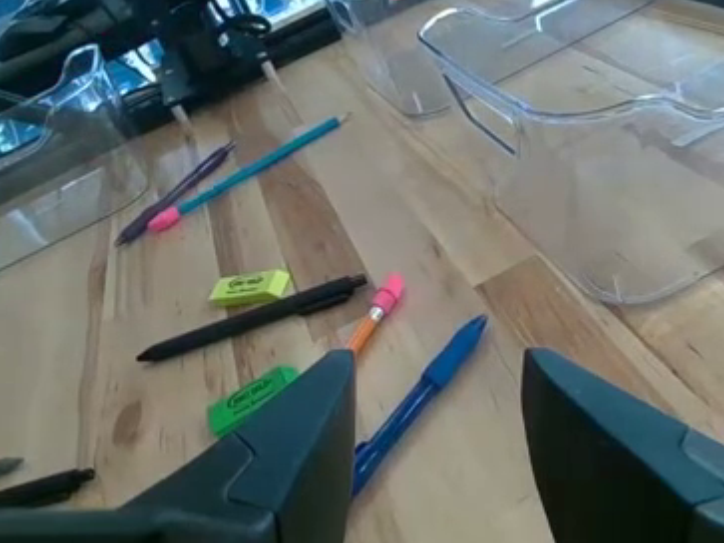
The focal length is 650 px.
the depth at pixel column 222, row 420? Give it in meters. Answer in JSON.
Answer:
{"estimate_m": 0.322}
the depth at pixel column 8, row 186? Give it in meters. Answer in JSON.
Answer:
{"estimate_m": 0.539}
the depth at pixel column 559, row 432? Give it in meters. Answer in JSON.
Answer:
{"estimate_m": 0.088}
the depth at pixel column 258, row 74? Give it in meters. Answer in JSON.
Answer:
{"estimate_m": 0.707}
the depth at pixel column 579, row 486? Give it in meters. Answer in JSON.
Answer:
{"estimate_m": 0.083}
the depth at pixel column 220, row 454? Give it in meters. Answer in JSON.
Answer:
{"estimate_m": 0.069}
